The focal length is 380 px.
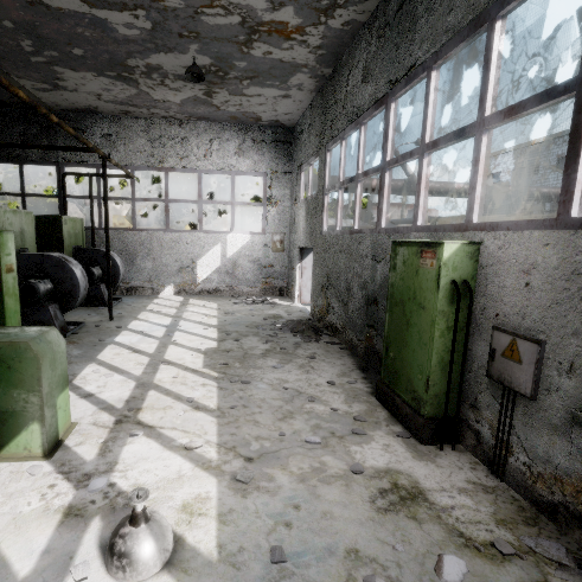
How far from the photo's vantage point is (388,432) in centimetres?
500

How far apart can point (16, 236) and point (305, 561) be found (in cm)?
978

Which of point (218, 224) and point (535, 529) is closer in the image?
point (535, 529)

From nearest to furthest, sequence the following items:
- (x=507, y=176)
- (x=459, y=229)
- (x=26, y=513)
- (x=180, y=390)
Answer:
(x=26, y=513), (x=459, y=229), (x=180, y=390), (x=507, y=176)

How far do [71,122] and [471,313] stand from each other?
1554cm

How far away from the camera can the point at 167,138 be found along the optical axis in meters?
14.7

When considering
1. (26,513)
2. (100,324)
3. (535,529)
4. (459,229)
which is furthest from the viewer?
(100,324)

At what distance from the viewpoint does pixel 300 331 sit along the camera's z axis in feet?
33.8

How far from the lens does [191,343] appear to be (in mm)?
8672

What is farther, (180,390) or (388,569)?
(180,390)

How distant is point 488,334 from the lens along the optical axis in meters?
4.36

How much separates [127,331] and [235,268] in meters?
6.99

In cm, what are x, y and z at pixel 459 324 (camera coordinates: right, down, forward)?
(197, 40, 462)

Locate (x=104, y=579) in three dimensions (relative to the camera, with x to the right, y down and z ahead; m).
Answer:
(-1.35, 2.08, 2.58)

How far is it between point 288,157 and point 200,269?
5852 millimetres

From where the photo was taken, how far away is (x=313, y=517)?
335 centimetres

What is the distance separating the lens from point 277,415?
5287 millimetres

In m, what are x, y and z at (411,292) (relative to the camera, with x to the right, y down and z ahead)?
(1.56, 0.03, 5.10)

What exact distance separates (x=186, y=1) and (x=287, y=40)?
7.96 ft

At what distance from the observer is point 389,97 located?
708cm

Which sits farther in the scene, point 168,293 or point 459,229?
point 168,293

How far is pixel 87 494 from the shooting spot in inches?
135

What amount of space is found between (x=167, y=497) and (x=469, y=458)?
3410mm
